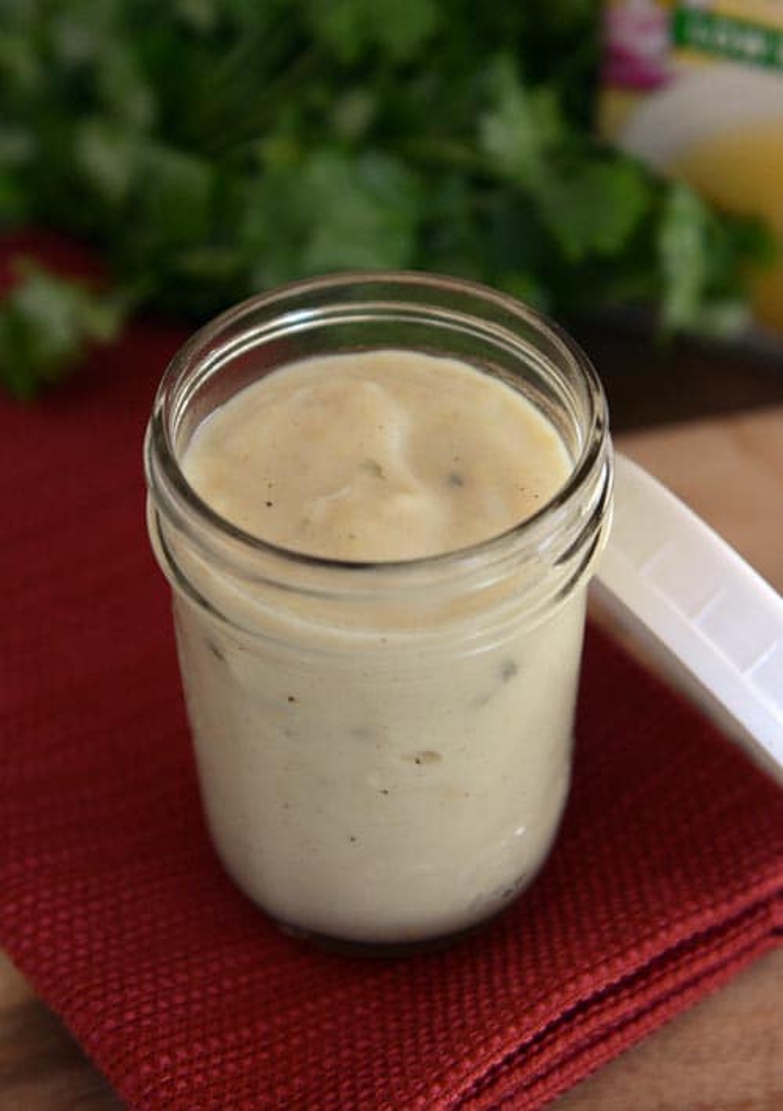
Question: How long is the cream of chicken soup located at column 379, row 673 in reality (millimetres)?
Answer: Approximately 92 millimetres.

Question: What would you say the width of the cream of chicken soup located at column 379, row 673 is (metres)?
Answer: Approximately 0.061 metres.

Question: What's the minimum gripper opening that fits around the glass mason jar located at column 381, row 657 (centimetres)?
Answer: Approximately 6.2 centimetres.

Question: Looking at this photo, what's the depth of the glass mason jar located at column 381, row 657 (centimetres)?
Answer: Approximately 35.6 centimetres.

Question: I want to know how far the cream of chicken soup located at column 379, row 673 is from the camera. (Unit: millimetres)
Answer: Approximately 360 millimetres.

